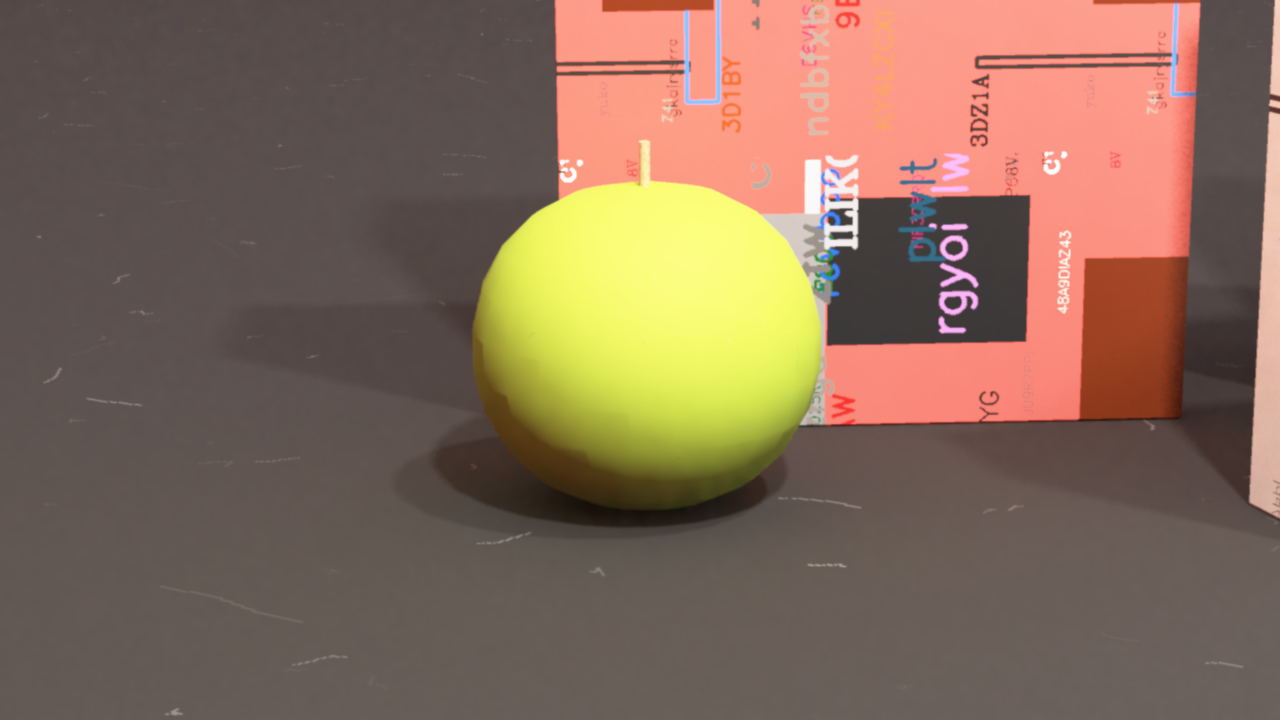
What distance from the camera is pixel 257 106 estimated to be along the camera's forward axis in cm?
120.3

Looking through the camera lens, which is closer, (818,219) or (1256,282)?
(818,219)

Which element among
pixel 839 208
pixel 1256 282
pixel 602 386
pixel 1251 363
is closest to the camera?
pixel 602 386

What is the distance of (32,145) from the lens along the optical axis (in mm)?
1097

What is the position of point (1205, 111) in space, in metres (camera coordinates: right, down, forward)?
(0.261, -0.115, 1.156)

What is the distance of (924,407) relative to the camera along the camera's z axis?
64.4cm

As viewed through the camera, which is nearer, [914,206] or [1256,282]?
[914,206]

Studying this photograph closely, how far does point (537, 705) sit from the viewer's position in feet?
1.52

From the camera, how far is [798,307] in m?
0.56

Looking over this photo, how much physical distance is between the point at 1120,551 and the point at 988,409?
104mm

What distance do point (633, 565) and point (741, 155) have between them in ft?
0.43

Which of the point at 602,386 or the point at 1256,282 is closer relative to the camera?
the point at 602,386

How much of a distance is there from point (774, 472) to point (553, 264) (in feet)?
0.30

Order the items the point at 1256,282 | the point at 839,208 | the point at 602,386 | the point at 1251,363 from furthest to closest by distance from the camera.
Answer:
the point at 1256,282, the point at 1251,363, the point at 839,208, the point at 602,386

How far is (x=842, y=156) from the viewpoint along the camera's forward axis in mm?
628

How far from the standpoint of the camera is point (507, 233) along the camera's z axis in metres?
0.90

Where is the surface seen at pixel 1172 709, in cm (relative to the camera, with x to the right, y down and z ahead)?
(9.7, 6.4, 45.9)

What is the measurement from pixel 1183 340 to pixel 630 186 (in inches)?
6.42

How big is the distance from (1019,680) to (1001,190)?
0.622 feet

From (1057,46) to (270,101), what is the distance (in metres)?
0.66

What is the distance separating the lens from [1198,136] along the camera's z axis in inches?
42.79

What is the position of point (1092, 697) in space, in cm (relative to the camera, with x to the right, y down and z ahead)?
(8.4, 6.3, 46.5)

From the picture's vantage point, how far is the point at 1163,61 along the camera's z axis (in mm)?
625
